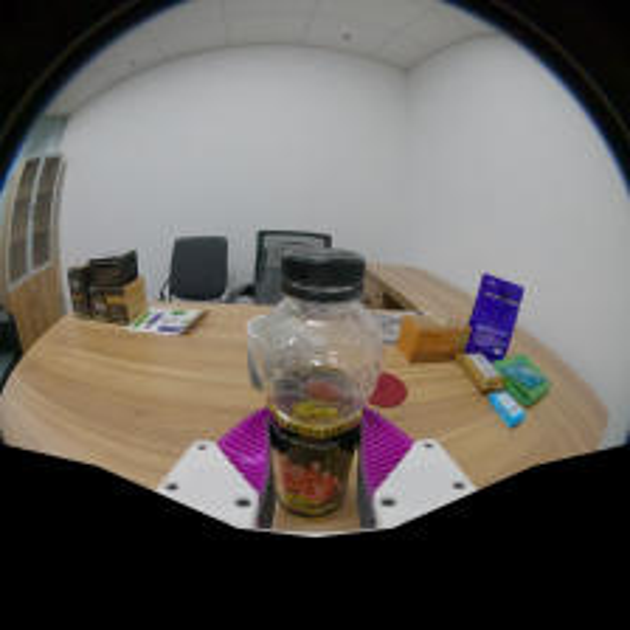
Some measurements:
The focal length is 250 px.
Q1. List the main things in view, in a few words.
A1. Bottle, gripper, wooden table, chairs, boxes, packets, cabinet

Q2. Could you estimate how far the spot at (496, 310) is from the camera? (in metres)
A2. 0.461

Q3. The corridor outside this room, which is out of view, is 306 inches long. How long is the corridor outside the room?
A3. The corridor is 306 inches long.

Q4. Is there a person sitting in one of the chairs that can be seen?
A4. No, nobody can be seen sitting in the chairs.

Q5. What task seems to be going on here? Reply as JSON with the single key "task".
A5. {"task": "gripping or moving a bottle at a table"}

